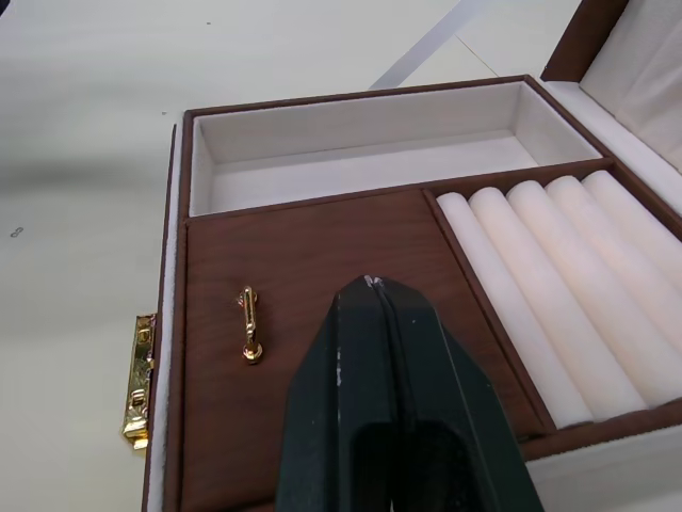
From where the picture was taken, the spot at (481, 233) is about 13 cm away.
From where the picture was taken, the spot at (517, 77) is about 19 cm away.
From where the picture was taken, the spot at (402, 196) is about 14 cm away.
From where the picture was taken, the spot at (188, 133) is about 16 cm away.
